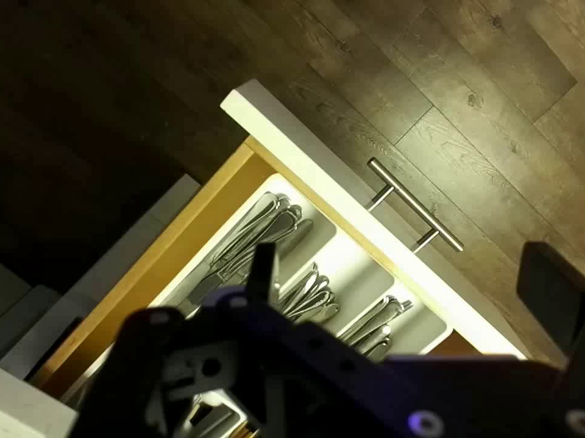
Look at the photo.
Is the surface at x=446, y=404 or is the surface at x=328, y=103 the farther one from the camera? The surface at x=328, y=103.
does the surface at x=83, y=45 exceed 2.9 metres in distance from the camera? Nope.
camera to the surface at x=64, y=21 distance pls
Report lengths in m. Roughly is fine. 1.2 metres.
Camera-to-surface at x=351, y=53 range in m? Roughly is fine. 1.2 metres.
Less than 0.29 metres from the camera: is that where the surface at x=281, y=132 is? Nope.
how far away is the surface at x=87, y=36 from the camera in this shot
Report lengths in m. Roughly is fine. 1.2 metres.
